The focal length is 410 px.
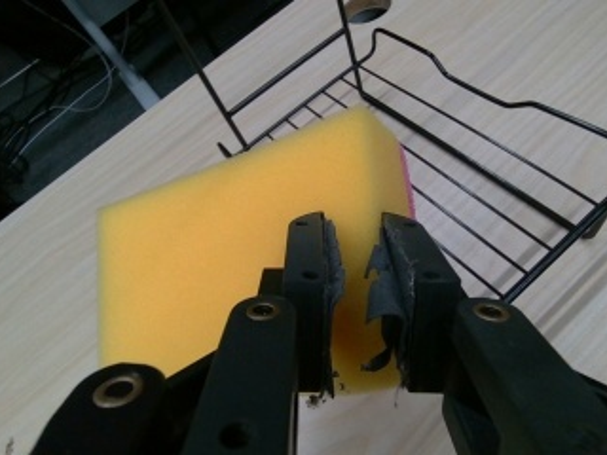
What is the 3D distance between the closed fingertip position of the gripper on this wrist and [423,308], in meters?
0.04

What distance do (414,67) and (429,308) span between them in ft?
1.00

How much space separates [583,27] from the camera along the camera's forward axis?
11.87 inches

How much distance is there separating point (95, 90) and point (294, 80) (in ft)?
5.32

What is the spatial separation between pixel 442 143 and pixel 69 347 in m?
0.30

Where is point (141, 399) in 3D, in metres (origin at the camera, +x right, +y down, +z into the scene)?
(-0.022, 0.024, 0.057)

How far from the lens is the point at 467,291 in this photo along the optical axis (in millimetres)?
232

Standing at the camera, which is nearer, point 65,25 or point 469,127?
point 469,127

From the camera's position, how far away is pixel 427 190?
27.2cm

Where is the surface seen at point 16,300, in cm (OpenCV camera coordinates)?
(-23.2, 5.9, 33.9)

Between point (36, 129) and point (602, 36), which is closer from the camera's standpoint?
point (602, 36)

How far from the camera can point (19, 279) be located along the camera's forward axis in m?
0.35

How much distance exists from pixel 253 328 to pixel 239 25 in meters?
1.75

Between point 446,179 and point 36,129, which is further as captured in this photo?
point 36,129

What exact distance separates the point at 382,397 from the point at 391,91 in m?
0.23

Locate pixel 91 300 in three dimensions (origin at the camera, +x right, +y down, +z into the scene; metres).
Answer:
(-0.158, 0.055, 0.313)

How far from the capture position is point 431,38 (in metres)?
0.34

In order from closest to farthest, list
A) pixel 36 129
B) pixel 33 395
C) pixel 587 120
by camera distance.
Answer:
pixel 587 120 < pixel 33 395 < pixel 36 129

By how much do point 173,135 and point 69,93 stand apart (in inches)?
65.68

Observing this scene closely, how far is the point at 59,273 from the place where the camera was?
33.8 centimetres

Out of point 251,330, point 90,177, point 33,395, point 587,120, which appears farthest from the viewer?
point 90,177

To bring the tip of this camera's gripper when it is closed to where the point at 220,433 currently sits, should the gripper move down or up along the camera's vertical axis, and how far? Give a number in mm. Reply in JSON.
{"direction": "down", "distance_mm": 16}

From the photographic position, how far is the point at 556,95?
27.9cm

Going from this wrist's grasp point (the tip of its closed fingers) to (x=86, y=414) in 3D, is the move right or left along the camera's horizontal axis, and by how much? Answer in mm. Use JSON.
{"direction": "left", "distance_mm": 42}

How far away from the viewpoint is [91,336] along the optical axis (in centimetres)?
29.7

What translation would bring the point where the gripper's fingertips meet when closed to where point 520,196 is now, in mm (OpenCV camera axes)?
(120, -27, 134)

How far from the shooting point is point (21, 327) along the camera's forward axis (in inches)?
12.68
